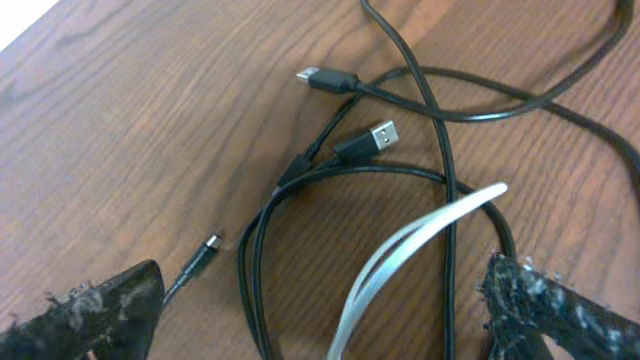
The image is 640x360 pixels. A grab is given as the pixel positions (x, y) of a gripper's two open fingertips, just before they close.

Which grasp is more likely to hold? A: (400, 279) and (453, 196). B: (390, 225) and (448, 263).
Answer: B

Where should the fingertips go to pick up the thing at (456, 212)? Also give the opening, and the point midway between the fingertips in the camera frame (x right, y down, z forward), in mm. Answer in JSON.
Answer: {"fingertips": [[409, 205], [457, 262]], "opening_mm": 32, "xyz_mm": [51, 24, 145]}

